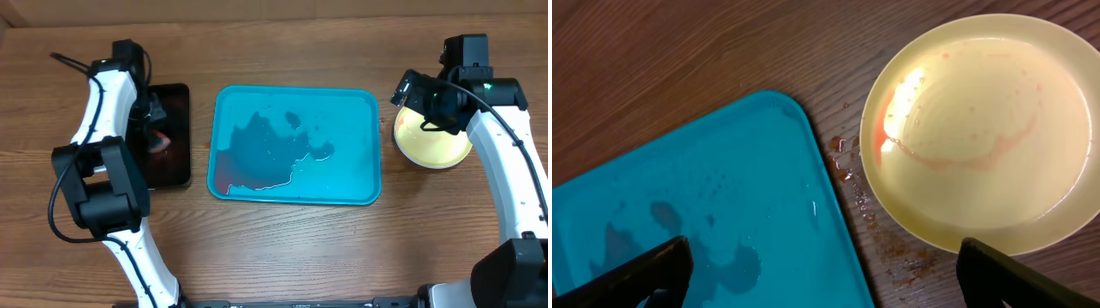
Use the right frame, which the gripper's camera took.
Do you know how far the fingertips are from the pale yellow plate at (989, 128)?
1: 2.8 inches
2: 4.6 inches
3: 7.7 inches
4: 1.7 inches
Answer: 3
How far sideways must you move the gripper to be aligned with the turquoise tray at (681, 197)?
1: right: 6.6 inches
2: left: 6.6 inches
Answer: 2
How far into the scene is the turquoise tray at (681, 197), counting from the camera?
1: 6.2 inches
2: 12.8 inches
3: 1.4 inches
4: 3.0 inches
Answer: 2
